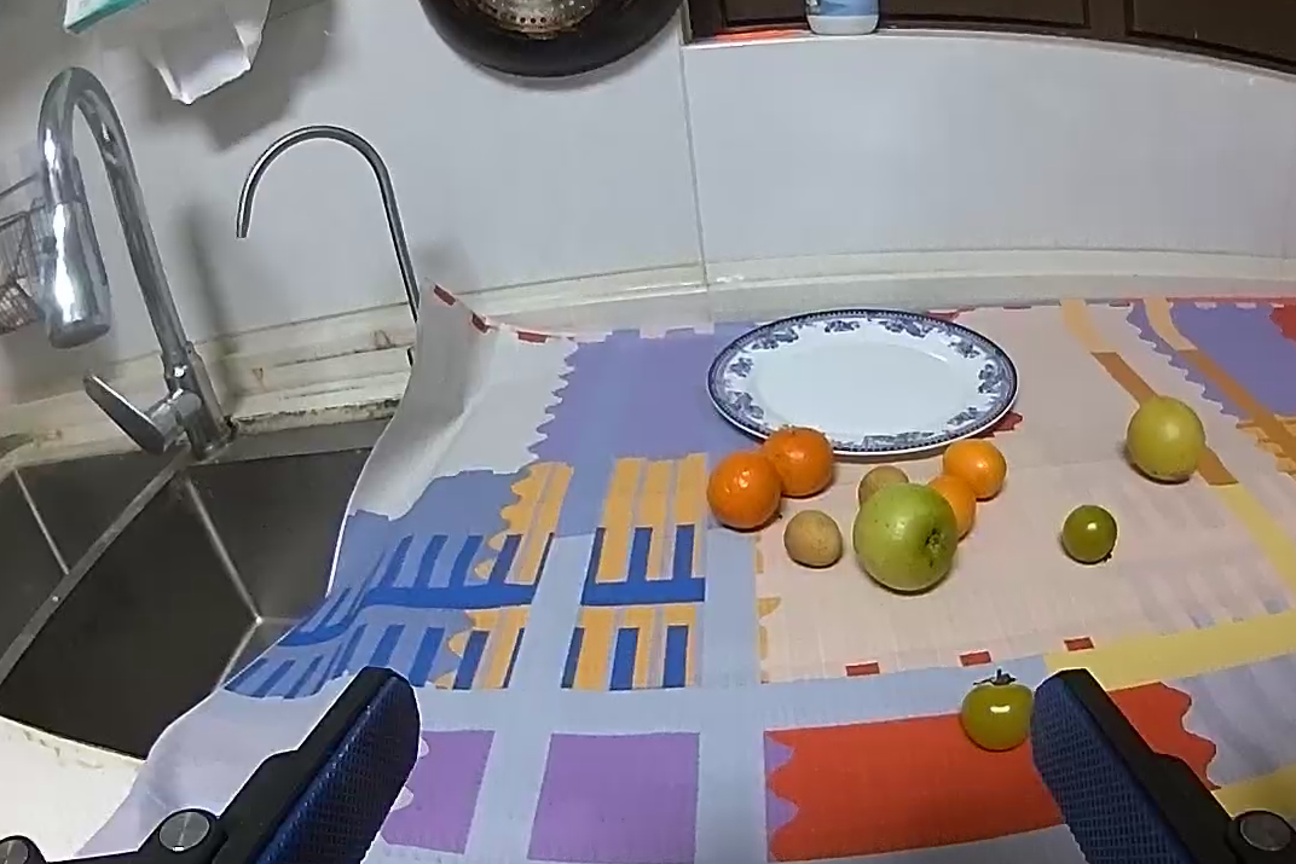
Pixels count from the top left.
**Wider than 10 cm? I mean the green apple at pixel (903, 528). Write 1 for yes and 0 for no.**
0

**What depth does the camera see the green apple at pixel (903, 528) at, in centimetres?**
The green apple at pixel (903, 528) appears at a camera distance of 32.3 cm.

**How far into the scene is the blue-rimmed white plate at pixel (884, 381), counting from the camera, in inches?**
The blue-rimmed white plate at pixel (884, 381) appears at a camera distance of 20.6 in.

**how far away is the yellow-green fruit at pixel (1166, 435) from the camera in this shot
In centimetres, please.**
Along the camera's viewing axis, the yellow-green fruit at pixel (1166, 435) is 37.5 cm out.

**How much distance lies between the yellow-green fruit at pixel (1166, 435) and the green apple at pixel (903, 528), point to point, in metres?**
A string stretched from the yellow-green fruit at pixel (1166, 435) to the green apple at pixel (903, 528) would measure 0.189 m.

